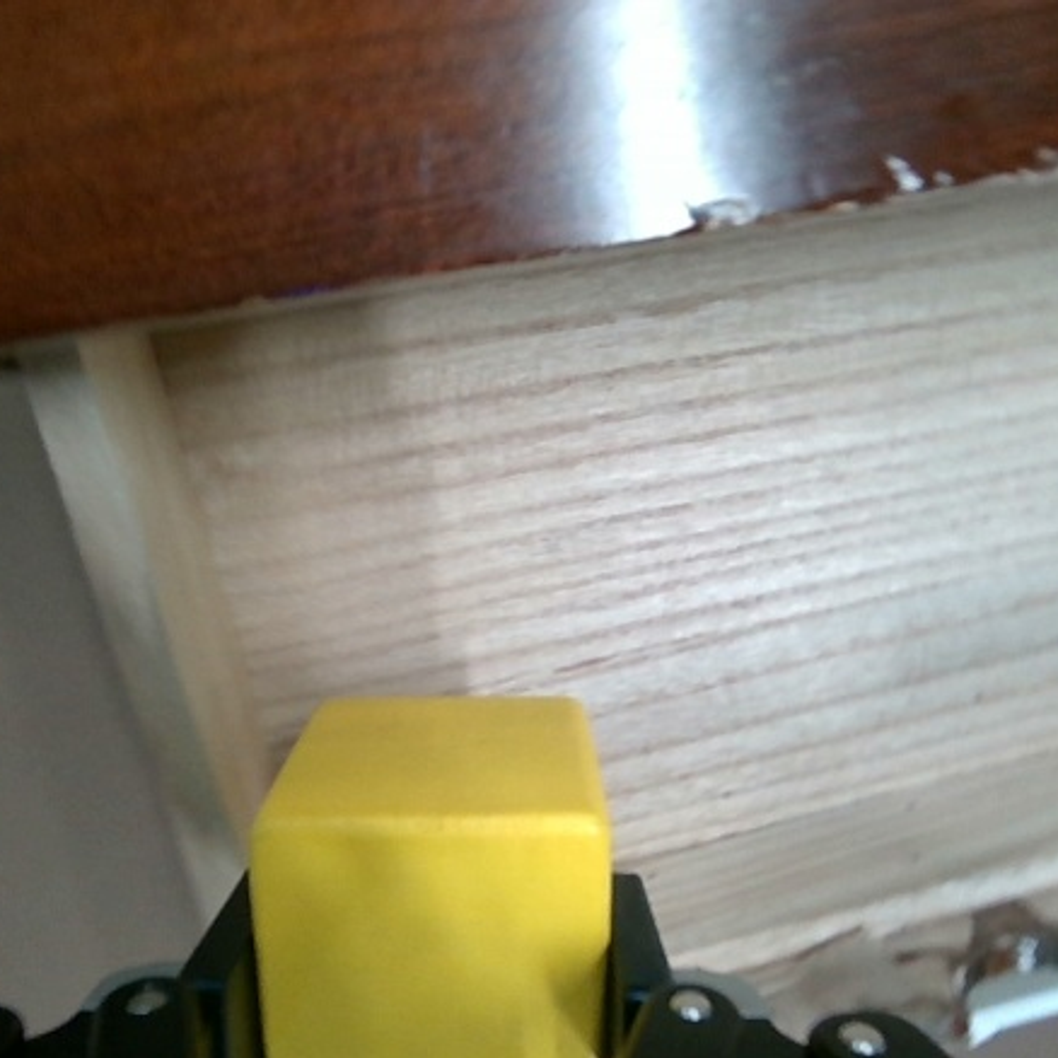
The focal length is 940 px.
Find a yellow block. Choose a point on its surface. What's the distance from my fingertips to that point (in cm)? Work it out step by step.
Where the fingertips would meet: pixel (449, 923), depth ≈ 16.4 cm
Yellow block: pixel (433, 834), depth ≈ 12.7 cm
Ahead = object depth - fingertip depth = 12.7 - 16.4 = -3.7 cm
Right of the fingertips ≈ 0.0 cm
Down from the fingertips ≈ -2.6 cm
Straight-line distance = √(ahead² + right² + down²) = √((-3.7)² + 0.0² + (-2.6)²) = 4.5 cm
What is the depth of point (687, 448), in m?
0.220
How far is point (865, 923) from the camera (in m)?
0.210
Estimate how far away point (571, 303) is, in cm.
20.8
